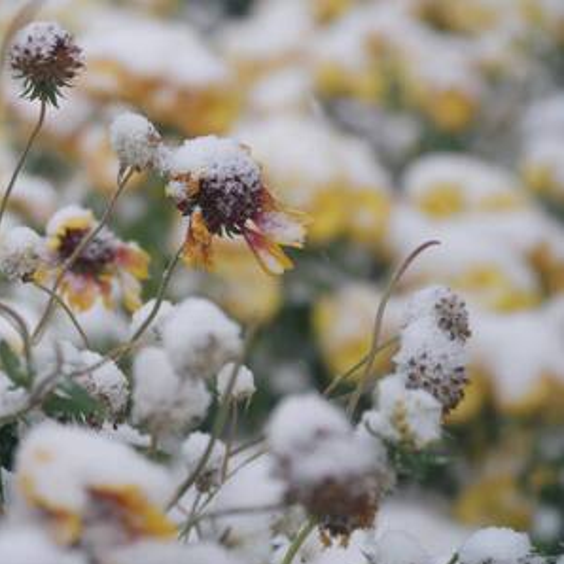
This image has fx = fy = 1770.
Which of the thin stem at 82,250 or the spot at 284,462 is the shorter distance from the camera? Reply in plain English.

Going with the spot at 284,462.

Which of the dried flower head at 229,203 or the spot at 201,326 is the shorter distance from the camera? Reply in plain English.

Going with the spot at 201,326.

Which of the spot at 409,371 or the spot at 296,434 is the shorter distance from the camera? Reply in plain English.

Going with the spot at 296,434.

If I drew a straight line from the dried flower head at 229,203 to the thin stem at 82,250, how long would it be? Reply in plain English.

It's about 2.5 in.

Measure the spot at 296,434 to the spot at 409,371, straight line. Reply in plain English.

4.0 in

